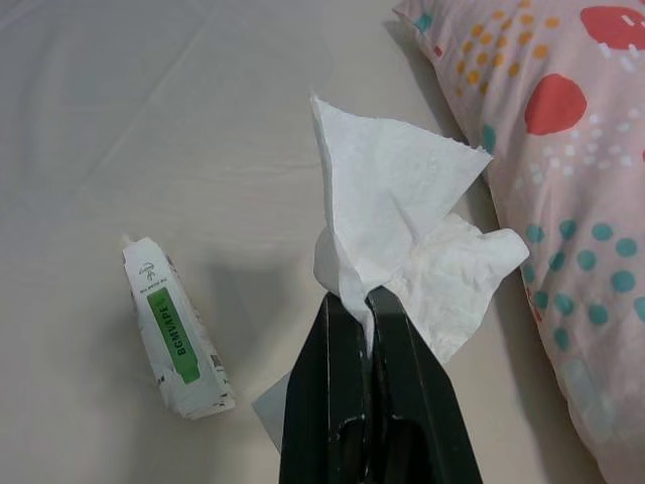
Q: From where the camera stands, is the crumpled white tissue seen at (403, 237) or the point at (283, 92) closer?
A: The crumpled white tissue seen at (403, 237).
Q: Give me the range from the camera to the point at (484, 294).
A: 13.3 cm.
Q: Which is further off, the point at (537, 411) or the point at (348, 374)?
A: The point at (537, 411).
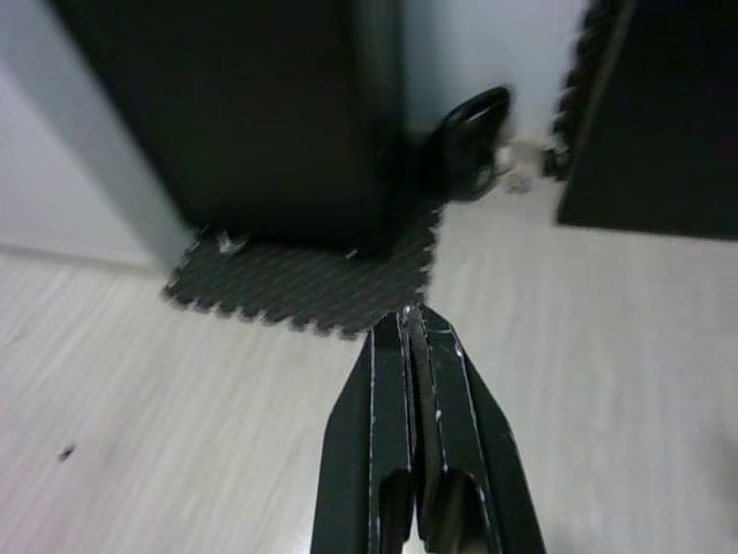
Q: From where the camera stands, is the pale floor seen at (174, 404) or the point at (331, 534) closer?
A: The point at (331, 534).
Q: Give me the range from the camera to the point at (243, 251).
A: 110.4 cm.
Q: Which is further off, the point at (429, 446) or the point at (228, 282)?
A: The point at (228, 282).
